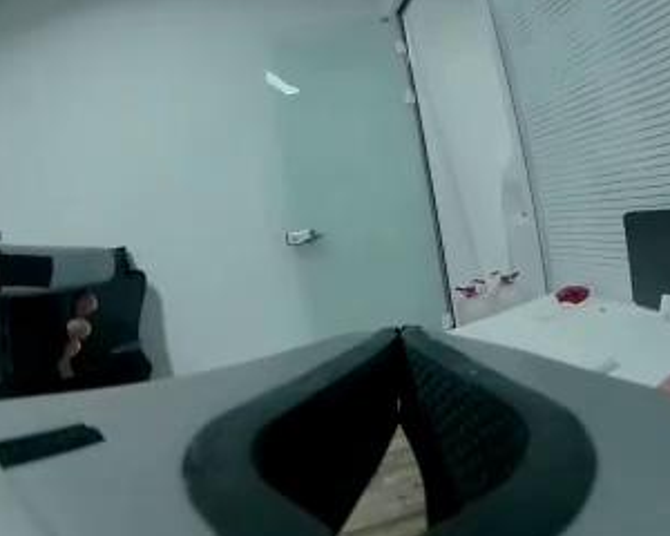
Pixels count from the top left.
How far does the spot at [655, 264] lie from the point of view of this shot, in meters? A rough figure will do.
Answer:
About 0.55 m.
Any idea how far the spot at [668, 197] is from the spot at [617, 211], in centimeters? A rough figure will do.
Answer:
About 15 cm.
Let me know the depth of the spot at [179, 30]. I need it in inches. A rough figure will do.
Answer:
About 68 in.
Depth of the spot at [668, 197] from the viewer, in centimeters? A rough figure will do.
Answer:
About 50 cm.
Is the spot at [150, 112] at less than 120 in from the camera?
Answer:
Yes.
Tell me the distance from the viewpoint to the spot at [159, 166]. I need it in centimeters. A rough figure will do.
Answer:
About 187 cm.
